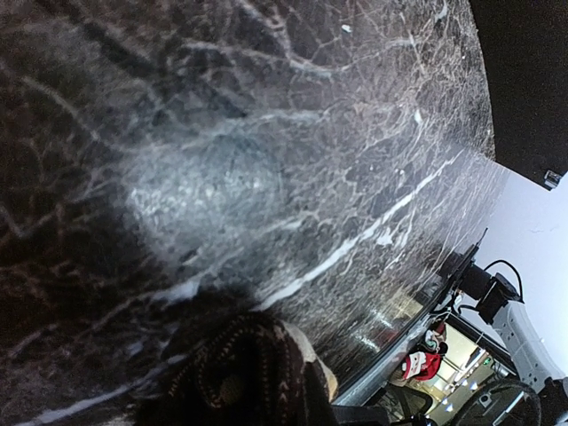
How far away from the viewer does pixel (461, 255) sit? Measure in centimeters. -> Close to 43.4 centimeters.
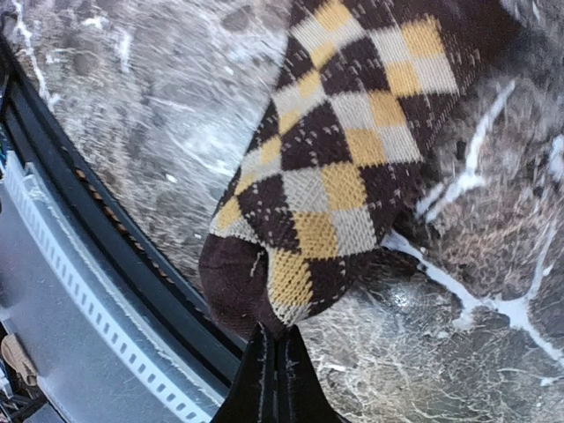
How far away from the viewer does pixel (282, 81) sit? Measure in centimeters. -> Close to 11.1 centimeters.
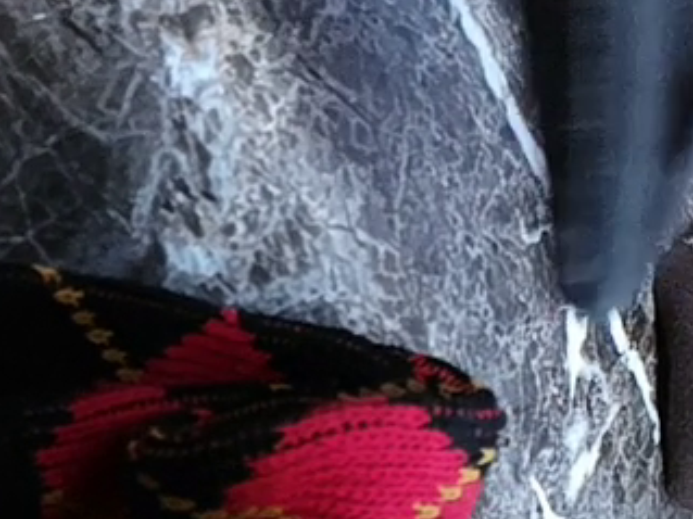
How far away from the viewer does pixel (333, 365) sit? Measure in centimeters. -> Close to 9.1 centimeters.
